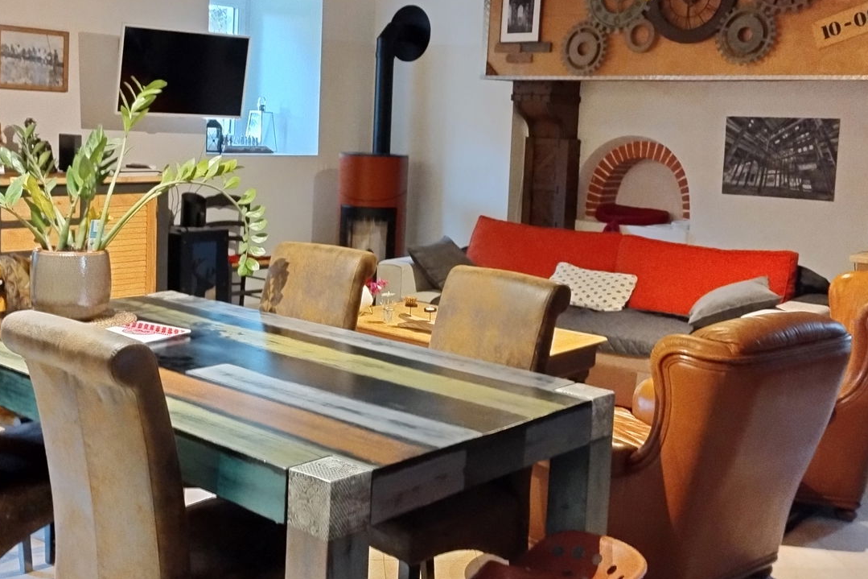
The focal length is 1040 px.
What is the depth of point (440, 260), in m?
6.34
